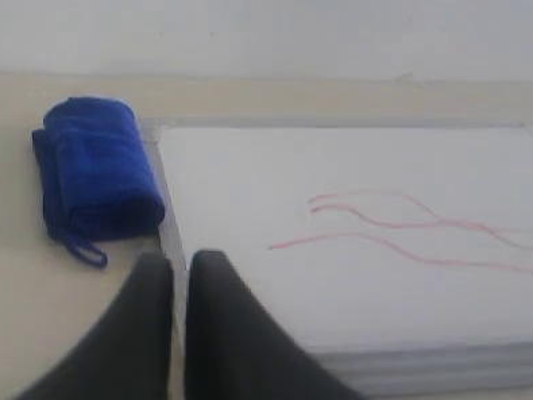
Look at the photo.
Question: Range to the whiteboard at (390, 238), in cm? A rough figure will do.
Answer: 47 cm

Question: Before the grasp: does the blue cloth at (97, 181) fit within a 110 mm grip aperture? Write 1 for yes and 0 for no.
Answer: 1

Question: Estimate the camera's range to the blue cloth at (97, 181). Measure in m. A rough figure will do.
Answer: 0.45 m

